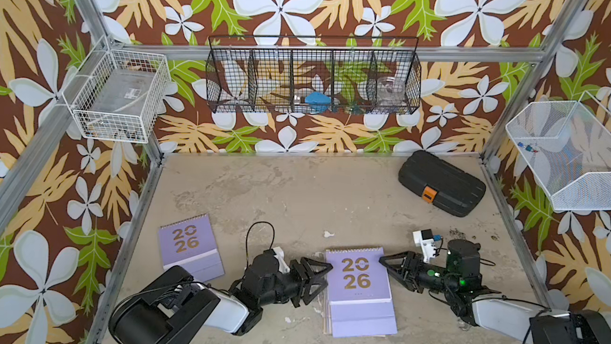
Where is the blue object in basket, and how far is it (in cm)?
(319, 103), 94.5 cm
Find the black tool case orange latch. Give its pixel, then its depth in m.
(453, 190), 1.061 m
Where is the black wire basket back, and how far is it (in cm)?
(270, 74), 100.9 cm
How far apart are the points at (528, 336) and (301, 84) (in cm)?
80.5
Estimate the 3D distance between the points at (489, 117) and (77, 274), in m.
1.29
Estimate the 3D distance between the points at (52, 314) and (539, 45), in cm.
138.5
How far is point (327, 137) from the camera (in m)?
1.22
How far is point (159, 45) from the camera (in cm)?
95.0
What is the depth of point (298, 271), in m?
0.78
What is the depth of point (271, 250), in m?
0.88
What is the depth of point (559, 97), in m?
0.92
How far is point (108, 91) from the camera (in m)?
0.88
